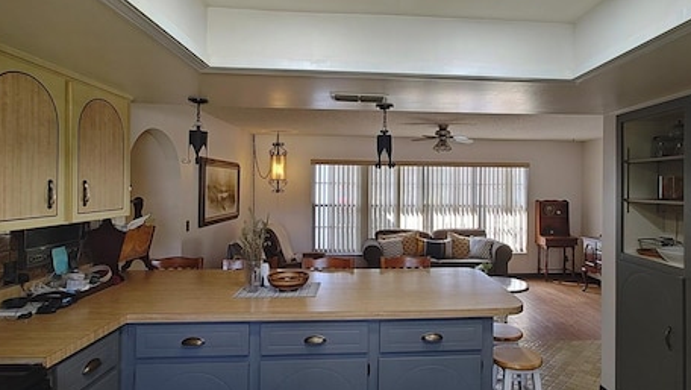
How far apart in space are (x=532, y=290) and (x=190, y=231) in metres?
4.76

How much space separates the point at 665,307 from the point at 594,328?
2344 millimetres

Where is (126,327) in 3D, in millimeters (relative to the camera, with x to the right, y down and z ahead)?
(-1007, 616, 2027)

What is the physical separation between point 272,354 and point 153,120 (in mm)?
2596

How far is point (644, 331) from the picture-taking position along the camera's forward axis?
232cm

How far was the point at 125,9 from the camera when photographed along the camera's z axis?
136 centimetres

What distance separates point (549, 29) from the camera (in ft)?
6.21

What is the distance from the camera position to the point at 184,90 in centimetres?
249

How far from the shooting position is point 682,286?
2036mm

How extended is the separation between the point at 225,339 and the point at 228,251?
10.2 ft

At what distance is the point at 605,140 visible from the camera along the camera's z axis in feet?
8.86

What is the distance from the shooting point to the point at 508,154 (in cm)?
670

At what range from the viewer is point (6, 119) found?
180cm

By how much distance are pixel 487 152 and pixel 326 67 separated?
212 inches

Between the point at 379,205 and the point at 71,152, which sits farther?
the point at 379,205

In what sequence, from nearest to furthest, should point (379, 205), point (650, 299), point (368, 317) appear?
1. point (368, 317)
2. point (650, 299)
3. point (379, 205)

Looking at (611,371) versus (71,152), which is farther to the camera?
(611,371)

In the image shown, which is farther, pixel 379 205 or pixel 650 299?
pixel 379 205

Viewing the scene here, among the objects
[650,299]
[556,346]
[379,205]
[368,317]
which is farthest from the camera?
[379,205]

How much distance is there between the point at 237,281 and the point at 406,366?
123 cm

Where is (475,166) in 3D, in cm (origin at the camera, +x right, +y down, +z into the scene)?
(228, -50, 664)

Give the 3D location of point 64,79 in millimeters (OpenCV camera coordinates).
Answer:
(-1346, -565, 2111)

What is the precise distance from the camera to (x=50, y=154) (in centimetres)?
203
